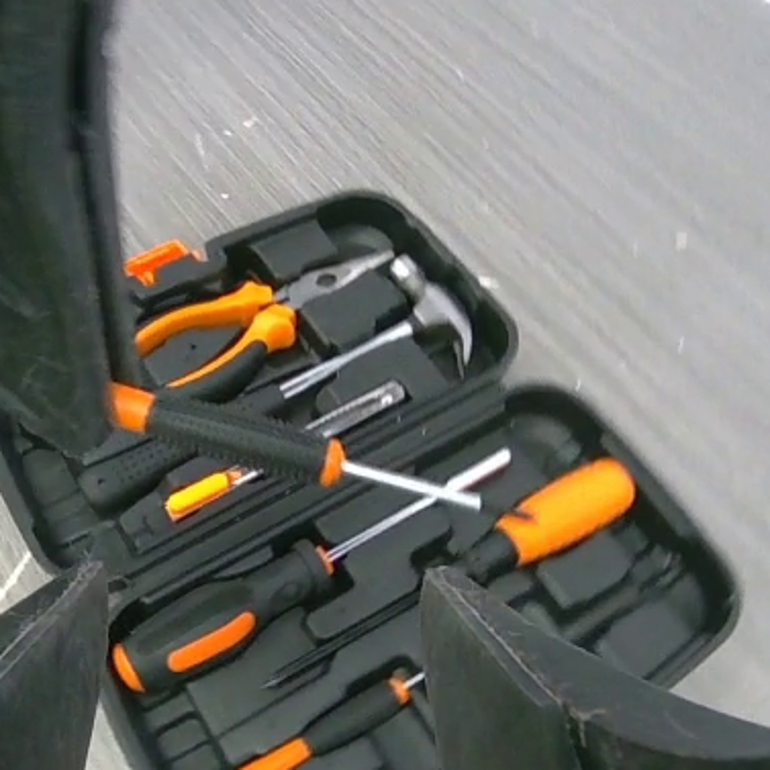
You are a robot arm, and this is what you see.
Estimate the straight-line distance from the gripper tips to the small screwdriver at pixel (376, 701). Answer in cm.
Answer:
18.5
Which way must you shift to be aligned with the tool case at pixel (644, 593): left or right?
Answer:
right
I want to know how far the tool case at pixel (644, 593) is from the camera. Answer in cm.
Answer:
34.4
